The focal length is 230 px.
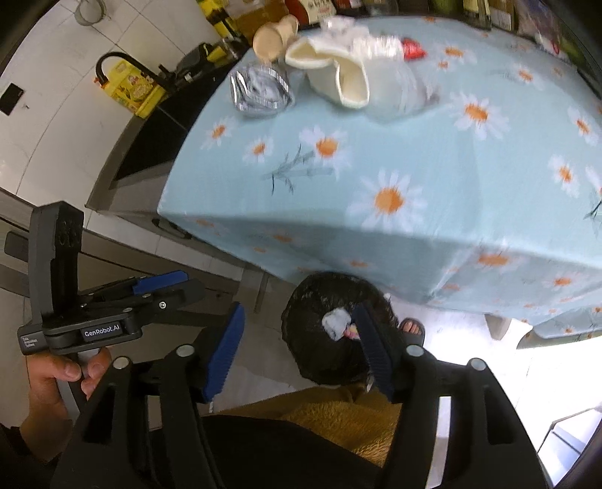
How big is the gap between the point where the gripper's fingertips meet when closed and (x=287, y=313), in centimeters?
39.9

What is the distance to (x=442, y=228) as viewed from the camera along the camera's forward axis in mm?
130

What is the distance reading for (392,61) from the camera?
0.136 metres

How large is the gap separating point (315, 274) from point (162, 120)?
0.686 m

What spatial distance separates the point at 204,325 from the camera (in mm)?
1040

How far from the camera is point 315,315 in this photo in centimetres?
57.2

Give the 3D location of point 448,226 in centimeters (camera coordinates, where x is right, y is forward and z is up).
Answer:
(9.8, 12.8, 1.5)

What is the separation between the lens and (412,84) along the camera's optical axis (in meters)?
0.170

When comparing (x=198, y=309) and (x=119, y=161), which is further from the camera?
(x=198, y=309)

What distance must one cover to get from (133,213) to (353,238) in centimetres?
38.9

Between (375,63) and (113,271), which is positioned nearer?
(375,63)

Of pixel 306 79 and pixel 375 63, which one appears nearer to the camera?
pixel 375 63

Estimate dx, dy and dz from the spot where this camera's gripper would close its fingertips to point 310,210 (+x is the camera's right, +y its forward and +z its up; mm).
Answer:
(8, 46, 66)

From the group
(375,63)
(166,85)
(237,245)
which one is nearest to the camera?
(375,63)

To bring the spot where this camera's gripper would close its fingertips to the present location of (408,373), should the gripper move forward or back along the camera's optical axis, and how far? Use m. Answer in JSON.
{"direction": "back", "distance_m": 0.064}

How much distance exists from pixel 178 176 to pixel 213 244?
0.468 feet

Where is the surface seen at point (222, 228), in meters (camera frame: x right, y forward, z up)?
(-0.095, 0.279, 0.026)

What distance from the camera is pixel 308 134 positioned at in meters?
0.200

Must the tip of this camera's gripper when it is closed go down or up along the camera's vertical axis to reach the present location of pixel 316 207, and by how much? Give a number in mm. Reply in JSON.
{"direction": "up", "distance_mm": 69}

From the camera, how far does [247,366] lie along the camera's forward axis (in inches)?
42.39

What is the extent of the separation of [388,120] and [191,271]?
3.172 ft

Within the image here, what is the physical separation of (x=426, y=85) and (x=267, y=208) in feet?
0.671

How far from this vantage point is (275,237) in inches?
9.96

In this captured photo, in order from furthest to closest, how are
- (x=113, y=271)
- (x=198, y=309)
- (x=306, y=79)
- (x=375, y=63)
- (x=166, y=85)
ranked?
(x=198, y=309) > (x=113, y=271) > (x=166, y=85) > (x=306, y=79) > (x=375, y=63)

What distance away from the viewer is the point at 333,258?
28.0 cm

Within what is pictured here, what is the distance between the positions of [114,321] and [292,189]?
0.166 meters

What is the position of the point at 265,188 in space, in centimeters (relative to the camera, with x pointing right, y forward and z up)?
(-2.9, 20.2, 5.5)
